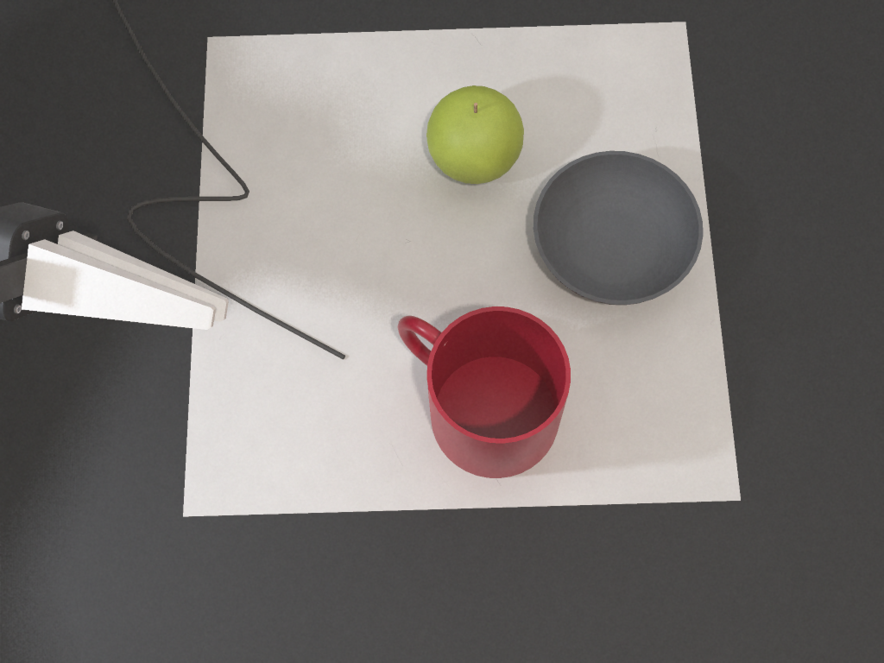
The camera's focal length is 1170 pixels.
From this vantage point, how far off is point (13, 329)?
I'd say 0.849 meters.
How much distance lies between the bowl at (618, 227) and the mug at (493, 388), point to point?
Straight line: 0.156 meters.
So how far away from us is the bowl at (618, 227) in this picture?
It's 0.864 meters away.
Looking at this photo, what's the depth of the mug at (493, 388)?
Its depth is about 0.823 meters.
